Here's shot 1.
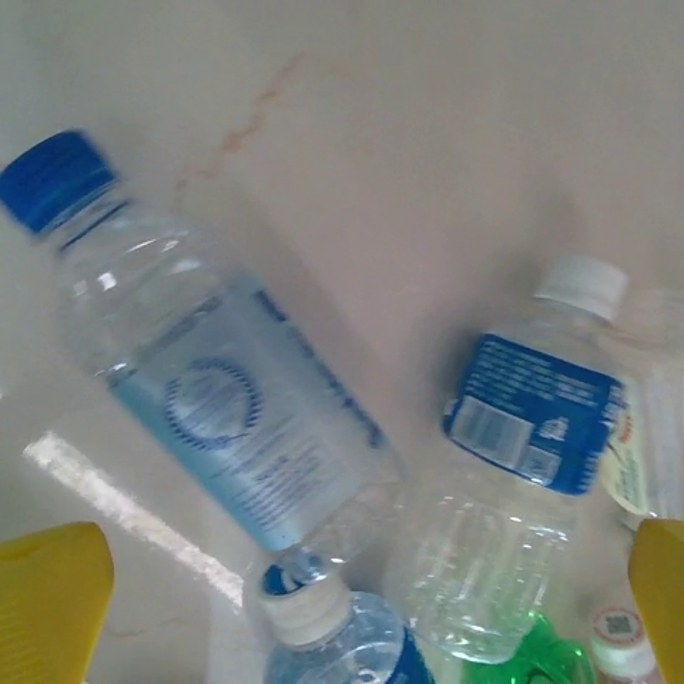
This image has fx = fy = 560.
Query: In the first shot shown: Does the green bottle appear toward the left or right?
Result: right
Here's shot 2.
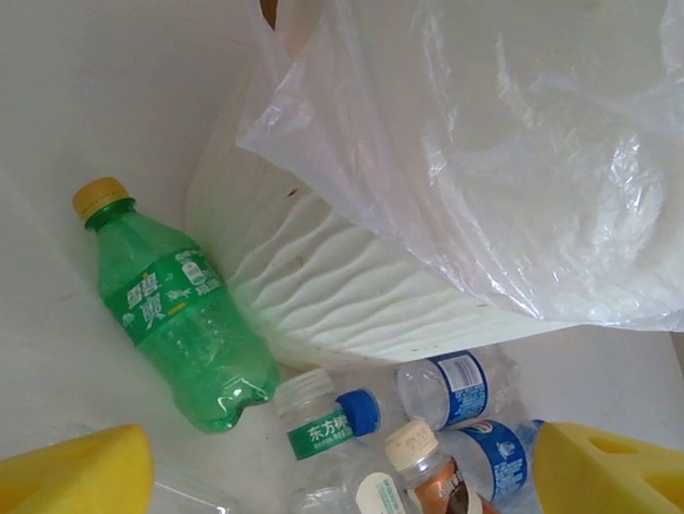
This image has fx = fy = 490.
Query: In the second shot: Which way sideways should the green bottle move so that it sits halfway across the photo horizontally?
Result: right
